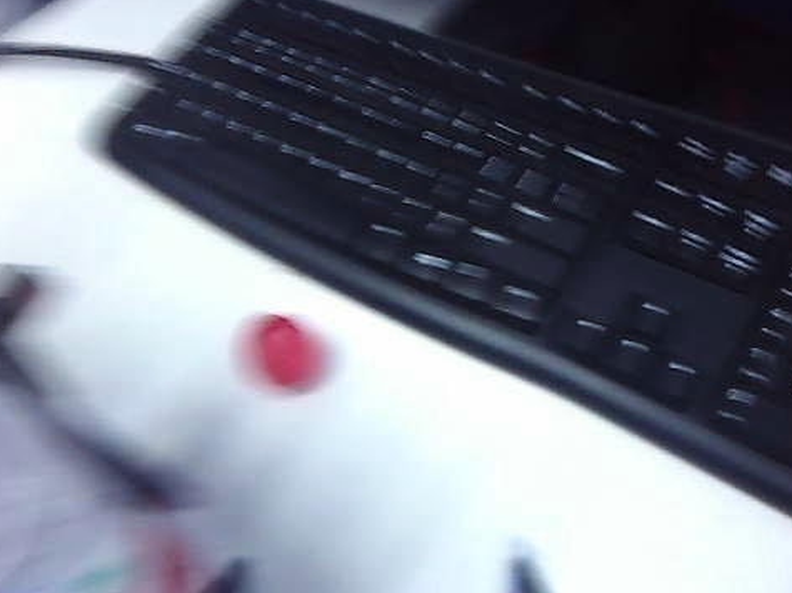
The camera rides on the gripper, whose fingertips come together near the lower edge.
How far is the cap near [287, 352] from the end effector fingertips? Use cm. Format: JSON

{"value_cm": 23.1}

